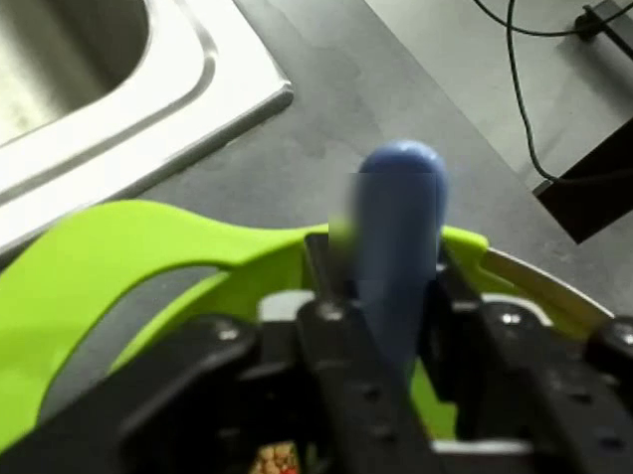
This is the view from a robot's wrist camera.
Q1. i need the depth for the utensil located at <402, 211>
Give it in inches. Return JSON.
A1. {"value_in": 5.9}

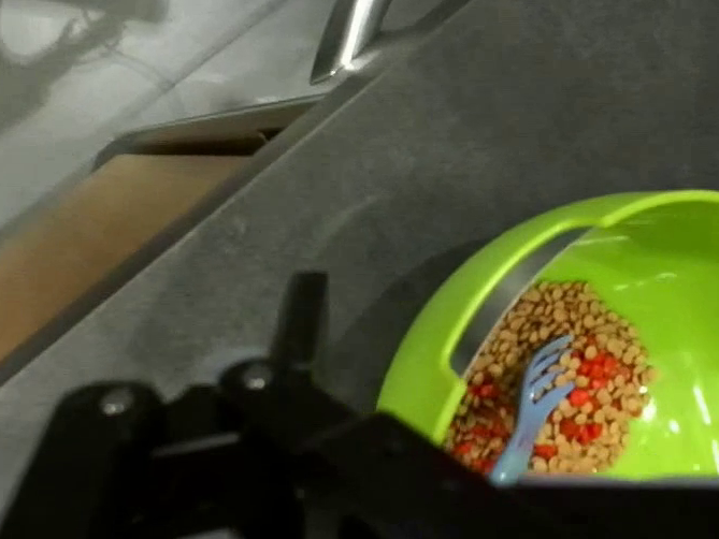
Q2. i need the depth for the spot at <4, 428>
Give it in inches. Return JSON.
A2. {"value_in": 9.7}

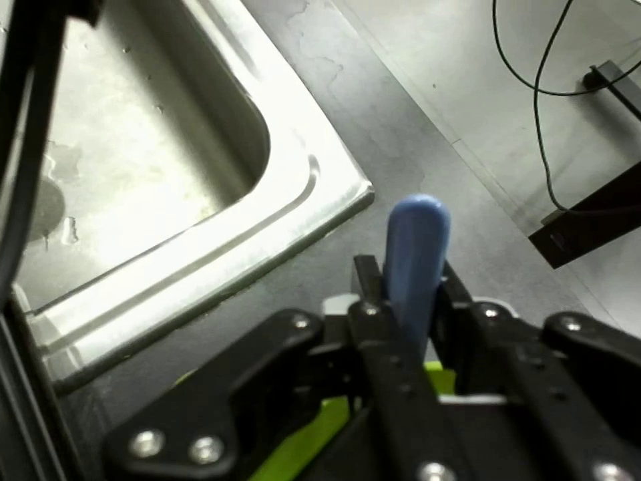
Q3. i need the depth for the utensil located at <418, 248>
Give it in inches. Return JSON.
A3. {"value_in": 5.6}

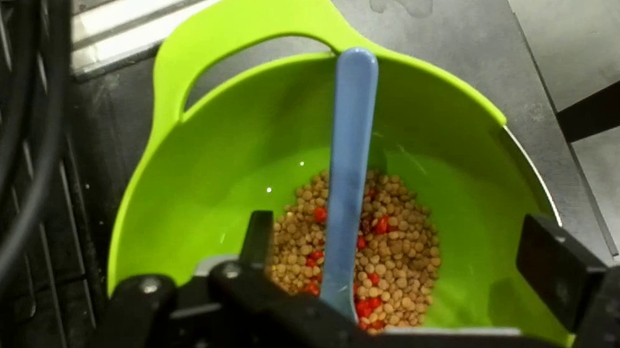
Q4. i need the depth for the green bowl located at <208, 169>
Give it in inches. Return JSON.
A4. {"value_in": 9.3}

